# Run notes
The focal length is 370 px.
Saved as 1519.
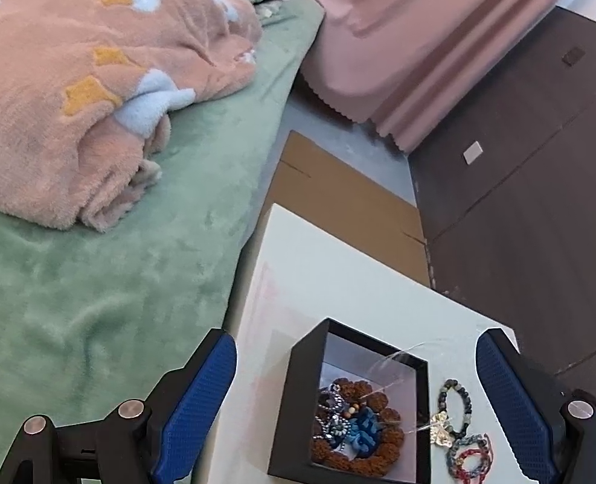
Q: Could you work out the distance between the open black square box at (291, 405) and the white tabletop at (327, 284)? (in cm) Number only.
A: 15.4
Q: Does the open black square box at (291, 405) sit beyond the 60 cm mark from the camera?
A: No.
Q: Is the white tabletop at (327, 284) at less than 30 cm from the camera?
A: No.
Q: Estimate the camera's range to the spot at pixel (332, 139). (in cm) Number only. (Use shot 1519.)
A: 158.8
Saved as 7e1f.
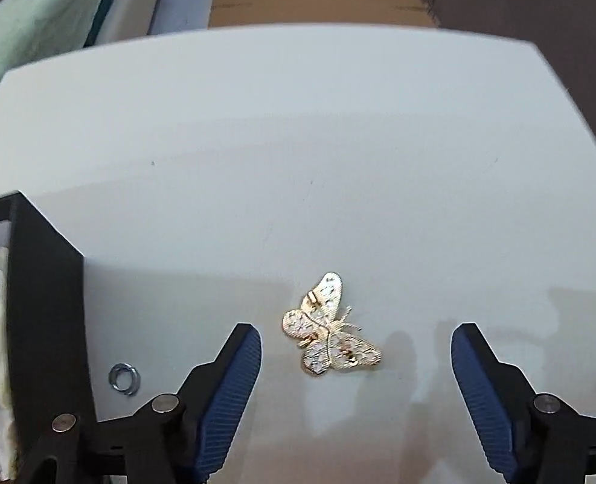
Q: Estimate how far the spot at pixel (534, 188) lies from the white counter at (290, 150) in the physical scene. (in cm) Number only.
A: 13.9
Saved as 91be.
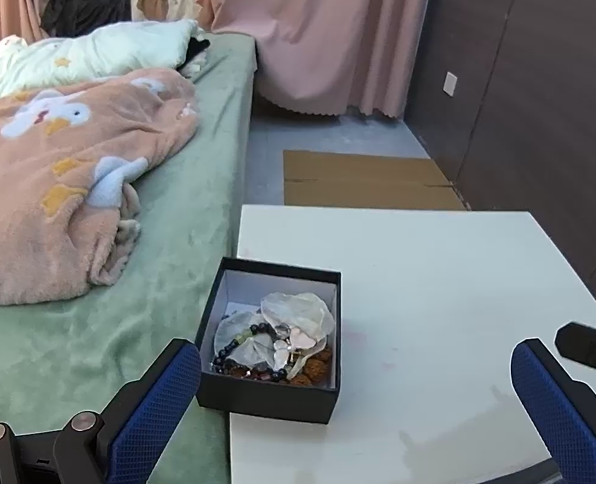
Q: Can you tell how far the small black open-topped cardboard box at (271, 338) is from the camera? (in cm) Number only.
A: 28.5
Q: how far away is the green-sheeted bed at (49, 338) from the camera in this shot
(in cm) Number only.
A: 29.9
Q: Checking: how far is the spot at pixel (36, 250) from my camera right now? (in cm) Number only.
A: 31.2
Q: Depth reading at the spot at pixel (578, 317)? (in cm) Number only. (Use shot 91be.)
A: 34.5
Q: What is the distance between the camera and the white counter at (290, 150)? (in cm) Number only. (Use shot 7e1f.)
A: 18.1
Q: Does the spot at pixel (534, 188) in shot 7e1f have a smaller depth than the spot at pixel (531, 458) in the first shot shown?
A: No.
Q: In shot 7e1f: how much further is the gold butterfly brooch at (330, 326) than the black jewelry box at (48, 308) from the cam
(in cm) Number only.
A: 3.7
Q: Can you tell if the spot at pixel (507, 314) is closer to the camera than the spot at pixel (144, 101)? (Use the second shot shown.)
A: Yes.
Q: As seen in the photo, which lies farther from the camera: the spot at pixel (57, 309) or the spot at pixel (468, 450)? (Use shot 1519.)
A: spot at pixel (468, 450)
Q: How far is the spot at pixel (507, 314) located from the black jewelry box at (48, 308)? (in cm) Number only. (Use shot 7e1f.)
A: 19.2
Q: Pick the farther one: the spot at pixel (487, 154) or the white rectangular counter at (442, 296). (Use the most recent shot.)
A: spot at pixel (487, 154)
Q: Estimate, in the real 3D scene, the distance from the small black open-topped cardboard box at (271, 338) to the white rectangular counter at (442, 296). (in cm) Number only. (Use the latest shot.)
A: 19.9
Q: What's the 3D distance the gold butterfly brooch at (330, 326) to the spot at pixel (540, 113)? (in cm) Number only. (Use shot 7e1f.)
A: 20.4
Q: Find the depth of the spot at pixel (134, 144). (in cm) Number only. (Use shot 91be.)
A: 50.9
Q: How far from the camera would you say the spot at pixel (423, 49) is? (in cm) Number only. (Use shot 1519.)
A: 135.9
